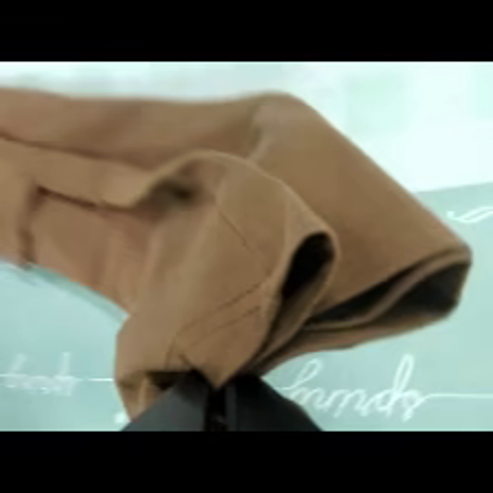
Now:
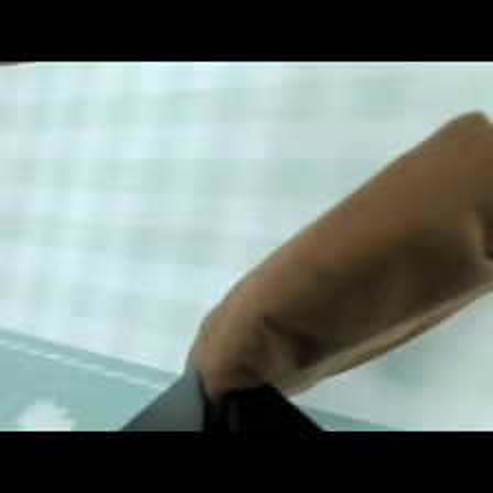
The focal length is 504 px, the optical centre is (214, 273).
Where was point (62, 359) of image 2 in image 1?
out of view
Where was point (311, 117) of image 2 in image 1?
out of view
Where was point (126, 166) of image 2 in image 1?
out of view
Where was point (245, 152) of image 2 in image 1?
out of view
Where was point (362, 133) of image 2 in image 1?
out of view
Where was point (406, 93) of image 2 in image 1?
out of view
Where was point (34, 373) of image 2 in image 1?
out of view
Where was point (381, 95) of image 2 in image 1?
out of view
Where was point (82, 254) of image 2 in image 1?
out of view
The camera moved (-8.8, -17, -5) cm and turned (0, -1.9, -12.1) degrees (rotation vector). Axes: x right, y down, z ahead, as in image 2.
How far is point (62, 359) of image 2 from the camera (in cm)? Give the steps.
Same point in image 1: out of view, so can't triangulate
Estimated depth ≈ 66.3 cm
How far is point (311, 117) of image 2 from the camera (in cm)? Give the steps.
Same point in image 1: out of view, so can't triangulate
Estimated depth ≈ 50.3 cm
